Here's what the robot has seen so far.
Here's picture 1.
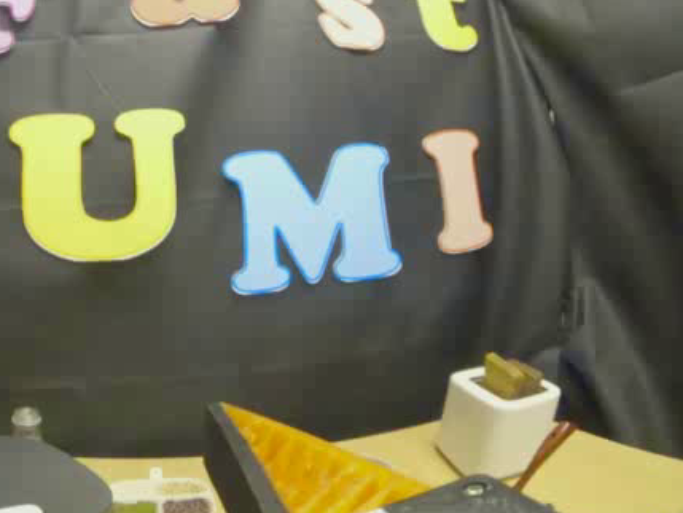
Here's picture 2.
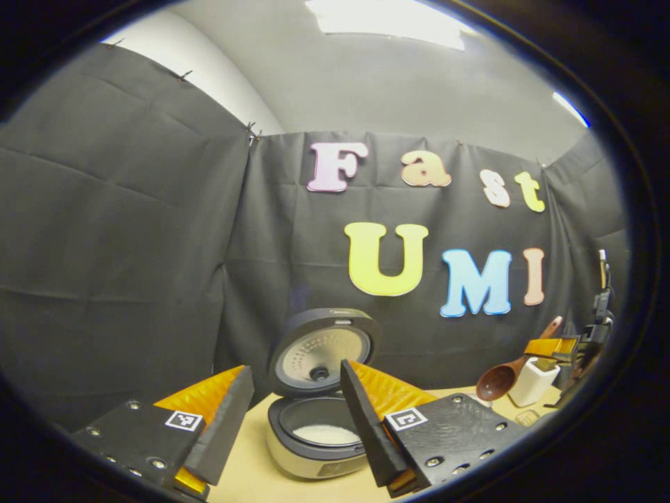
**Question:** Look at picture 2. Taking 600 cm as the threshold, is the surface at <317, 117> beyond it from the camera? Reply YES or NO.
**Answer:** NO

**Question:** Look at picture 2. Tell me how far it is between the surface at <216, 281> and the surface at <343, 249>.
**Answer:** I get 58 cm.

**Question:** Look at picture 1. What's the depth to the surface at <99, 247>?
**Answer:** Close to 85 cm.

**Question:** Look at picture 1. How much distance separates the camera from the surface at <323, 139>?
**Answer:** The depth is 103 cm.

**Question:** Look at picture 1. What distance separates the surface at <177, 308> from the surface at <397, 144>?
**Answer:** Looks like 59 cm.

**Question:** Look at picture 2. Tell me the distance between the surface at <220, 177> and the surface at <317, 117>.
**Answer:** 218 cm

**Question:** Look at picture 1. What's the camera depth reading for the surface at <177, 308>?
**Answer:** Around 90 cm.

